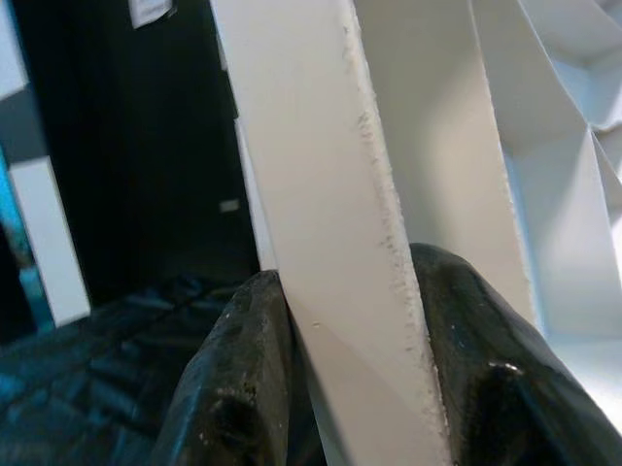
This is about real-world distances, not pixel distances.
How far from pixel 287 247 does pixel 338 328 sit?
0.062 ft

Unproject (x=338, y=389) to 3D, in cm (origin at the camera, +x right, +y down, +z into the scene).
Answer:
(0.5, 3.3, 7.9)

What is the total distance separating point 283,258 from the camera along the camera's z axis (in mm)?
80

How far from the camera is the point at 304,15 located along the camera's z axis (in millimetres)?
68

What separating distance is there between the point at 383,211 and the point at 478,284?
0.021 metres

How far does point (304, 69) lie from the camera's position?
0.070 meters

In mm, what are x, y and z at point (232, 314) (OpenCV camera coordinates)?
(-15, 17, 76)

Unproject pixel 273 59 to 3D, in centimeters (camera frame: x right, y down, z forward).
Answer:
(-0.7, -3.2, 7.3)

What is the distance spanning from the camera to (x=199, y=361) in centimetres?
6.4

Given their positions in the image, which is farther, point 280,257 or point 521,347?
point 280,257

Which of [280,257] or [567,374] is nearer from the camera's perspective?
[567,374]

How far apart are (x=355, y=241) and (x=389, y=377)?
0.085 ft

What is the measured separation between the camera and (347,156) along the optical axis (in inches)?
2.73

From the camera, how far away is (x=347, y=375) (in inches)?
3.03

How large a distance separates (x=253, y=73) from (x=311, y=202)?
2.8cm

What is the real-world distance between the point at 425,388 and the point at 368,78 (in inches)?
2.17

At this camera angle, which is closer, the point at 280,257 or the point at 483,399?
the point at 483,399

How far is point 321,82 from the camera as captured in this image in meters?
0.069

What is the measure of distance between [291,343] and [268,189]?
32mm

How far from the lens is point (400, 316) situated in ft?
0.224

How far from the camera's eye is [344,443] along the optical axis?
0.272ft
